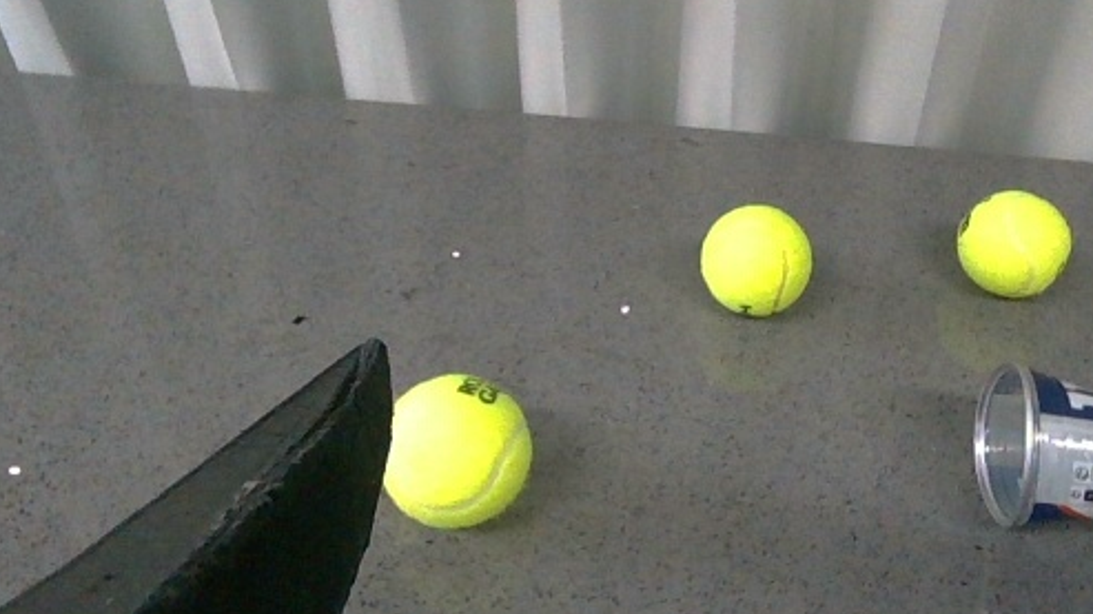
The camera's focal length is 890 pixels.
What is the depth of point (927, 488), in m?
0.44
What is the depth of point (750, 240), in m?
0.52
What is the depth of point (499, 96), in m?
0.79
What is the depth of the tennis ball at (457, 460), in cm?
38.4
